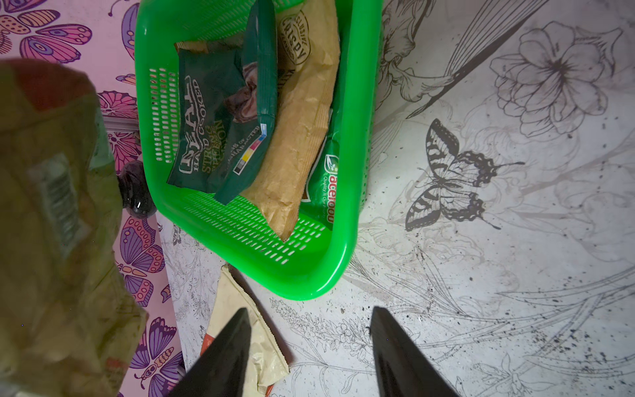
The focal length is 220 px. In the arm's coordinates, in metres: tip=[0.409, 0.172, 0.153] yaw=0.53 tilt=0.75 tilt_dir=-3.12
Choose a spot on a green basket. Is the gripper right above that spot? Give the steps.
Green basket: at (298, 268)
Going straight down, the gripper lands at: (412, 239)
Error right in the picture ≈ -0.062 m
Error up in the picture ≈ -0.015 m
Picture right, in the arm's axes = (cos(yaw), sin(yaw)) = (cos(0.53), sin(0.53)) = (0.863, 0.506)
Picture up, in the arm's axes = (-sin(yaw), cos(yaw)) = (-0.506, 0.863)
Move = error right × picture right + error up × picture up = -0.062 × (0.863, 0.506) + (-0.015) × (-0.506, 0.863) = (-0.046, -0.044) m
Goal = tip + move = (0.409, 0.172) + (-0.046, -0.044) = (0.363, 0.128) m
Distance to move = √((-0.046)² + (-0.044)²) = 0.064 m
Lined up (within 0.02 m)? 0.064 ≥ 0.02, so no
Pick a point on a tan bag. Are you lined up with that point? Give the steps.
Tan bag: at (307, 28)
Going straight down, the gripper lands at: (412, 239)
Error right in the picture ≈ -0.079 m
Error up in the picture ≈ 0.172 m
Picture right, in the arm's axes = (cos(yaw), sin(yaw)) = (cos(0.53), sin(0.53)) = (0.863, 0.506)
Picture up, in the arm's axes = (-sin(yaw), cos(yaw)) = (-0.506, 0.863)
Move = error right × picture right + error up × picture up = -0.079 × (0.863, 0.506) + 0.172 × (-0.506, 0.863) = (-0.155, 0.108) m
Goal = tip + move = (0.409, 0.172) + (-0.155, 0.108) = (0.254, 0.280) m
Distance to move = √((-0.155)² + 0.108²) = 0.189 m
Lined up (within 0.02 m)? 0.189 ≥ 0.02, so no
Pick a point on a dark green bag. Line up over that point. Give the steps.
Dark green bag: at (228, 76)
Going straight down, the gripper lands at: (412, 239)
Error right in the picture ≈ -0.197 m
Error up in the picture ≈ 0.158 m
Picture right, in the arm's axes = (cos(yaw), sin(yaw)) = (cos(0.53), sin(0.53)) = (0.863, 0.506)
Picture up, in the arm's axes = (-sin(yaw), cos(yaw)) = (-0.506, 0.863)
Move = error right × picture right + error up × picture up = -0.197 × (0.863, 0.506) + 0.158 × (-0.506, 0.863) = (-0.250, 0.037) m
Goal = tip + move = (0.409, 0.172) + (-0.250, 0.037) = (0.159, 0.209) m
Distance to move = √((-0.250)² + 0.037²) = 0.253 m
Lined up before moving (within 0.02 m)? 0.253 ≥ 0.02, so no
